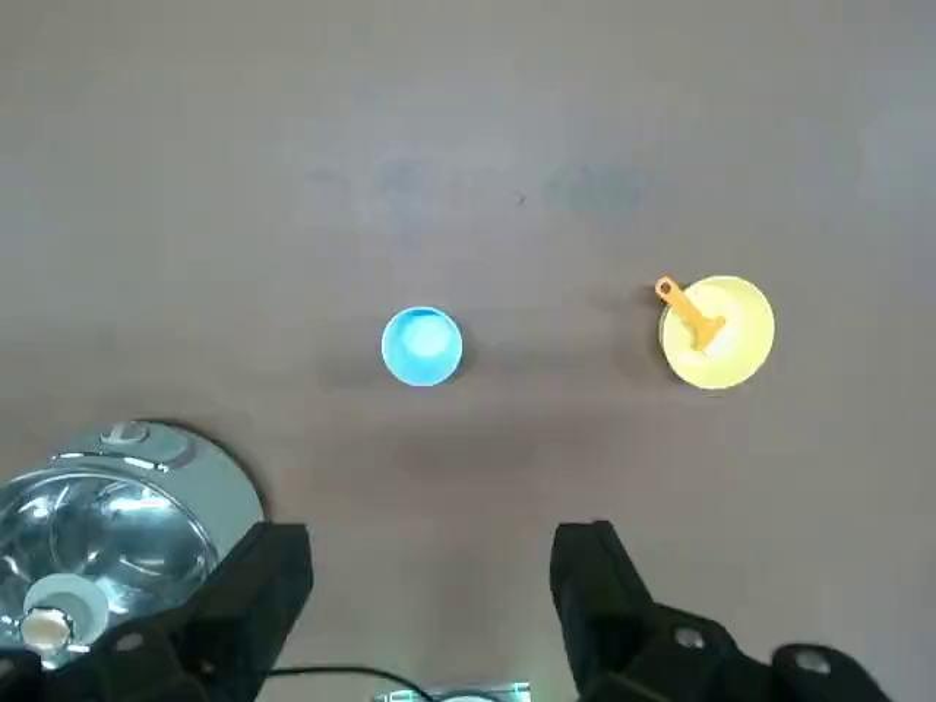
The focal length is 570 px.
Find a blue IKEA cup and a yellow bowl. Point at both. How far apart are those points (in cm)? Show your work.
Blue IKEA cup: at (420, 344), depth ≈ 61.3 cm
Yellow bowl: at (739, 350), depth ≈ 61.7 cm
Offset in the image plane ≈ 34.8 cm
Depth offset = 61.7 − 61.3 = 0.4 cm
Total distance = √(offset in the image plane² + depth offset²) = √(34.8² + 0.4²) = 34.8 cm
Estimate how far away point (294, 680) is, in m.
0.70
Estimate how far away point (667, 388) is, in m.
0.64
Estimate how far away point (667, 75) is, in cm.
58.0
